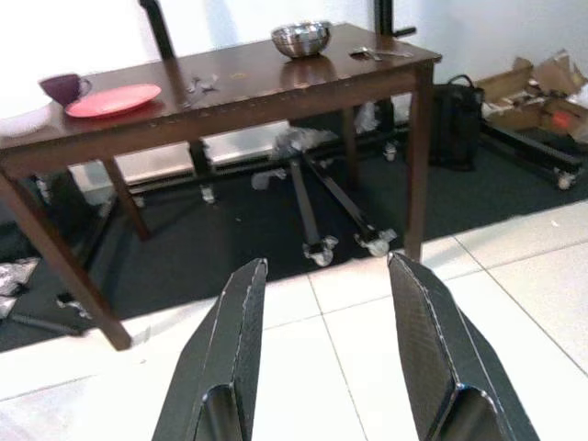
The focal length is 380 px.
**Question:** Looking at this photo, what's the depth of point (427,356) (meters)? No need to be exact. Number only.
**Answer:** 0.08

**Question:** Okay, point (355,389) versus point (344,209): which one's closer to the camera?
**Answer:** point (355,389)

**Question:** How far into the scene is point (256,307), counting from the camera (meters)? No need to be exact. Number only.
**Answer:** 0.09

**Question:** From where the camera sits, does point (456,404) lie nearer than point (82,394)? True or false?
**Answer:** True

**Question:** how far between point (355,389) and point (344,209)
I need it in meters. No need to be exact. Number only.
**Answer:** 0.60

